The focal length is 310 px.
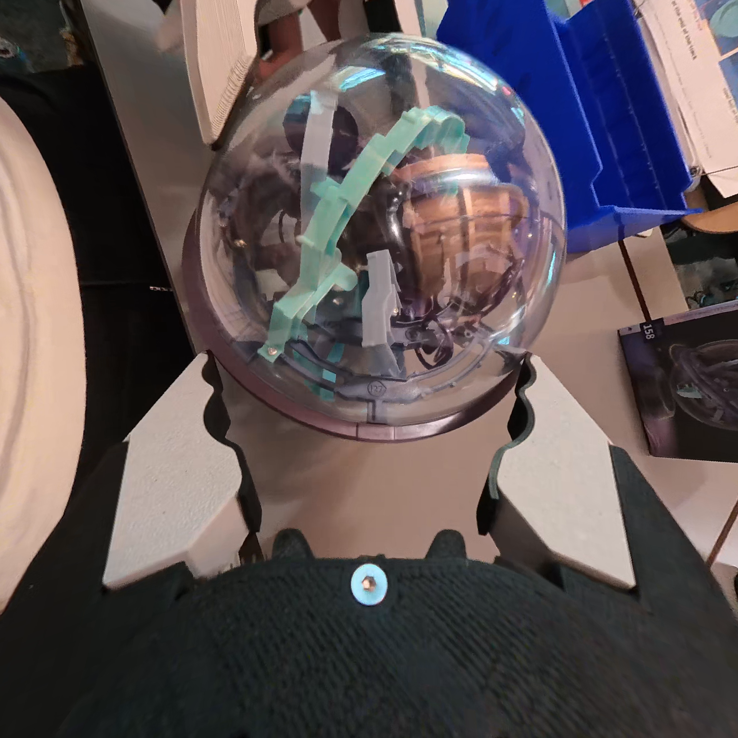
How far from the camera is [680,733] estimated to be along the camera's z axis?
0.039 meters

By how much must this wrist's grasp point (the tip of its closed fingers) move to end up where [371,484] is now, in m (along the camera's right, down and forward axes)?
(0.001, 0.095, 0.064)

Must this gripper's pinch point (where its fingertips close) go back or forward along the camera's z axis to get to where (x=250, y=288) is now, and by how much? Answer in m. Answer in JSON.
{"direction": "back", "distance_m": 0.048}

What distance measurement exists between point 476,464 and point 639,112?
445mm

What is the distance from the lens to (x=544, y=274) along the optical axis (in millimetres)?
108

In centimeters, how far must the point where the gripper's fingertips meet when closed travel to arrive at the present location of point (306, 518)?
12.1

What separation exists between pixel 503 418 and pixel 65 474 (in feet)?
1.060

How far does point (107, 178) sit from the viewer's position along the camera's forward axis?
228mm

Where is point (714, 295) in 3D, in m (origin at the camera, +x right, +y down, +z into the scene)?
(2.536, -0.538, 2.273)

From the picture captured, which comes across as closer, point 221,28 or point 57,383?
point 221,28

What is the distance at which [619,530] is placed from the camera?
6.1cm

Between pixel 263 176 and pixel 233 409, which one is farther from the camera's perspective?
pixel 233 409

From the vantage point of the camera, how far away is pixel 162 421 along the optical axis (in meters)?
0.086

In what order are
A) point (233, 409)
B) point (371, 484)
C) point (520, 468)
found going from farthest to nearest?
1. point (371, 484)
2. point (233, 409)
3. point (520, 468)

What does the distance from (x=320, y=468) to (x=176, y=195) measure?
0.632 feet

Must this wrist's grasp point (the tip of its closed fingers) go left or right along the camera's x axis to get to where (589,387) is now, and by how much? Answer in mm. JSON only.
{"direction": "right", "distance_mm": 258}

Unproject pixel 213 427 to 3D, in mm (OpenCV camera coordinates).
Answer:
(-46, 17, 91)

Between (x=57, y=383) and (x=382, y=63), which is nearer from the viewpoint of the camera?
(x=382, y=63)

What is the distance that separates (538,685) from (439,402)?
77 millimetres

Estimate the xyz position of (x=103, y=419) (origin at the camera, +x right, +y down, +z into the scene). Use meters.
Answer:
(-0.181, 0.034, 0.211)

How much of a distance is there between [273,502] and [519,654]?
0.551 feet

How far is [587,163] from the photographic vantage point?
0.243 m

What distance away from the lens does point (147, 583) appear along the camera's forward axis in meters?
0.053

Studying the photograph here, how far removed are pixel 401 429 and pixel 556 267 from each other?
0.265 ft

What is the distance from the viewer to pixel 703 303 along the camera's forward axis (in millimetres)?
2134

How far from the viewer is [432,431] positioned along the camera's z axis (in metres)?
0.117

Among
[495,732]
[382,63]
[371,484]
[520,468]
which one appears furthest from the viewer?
[371,484]
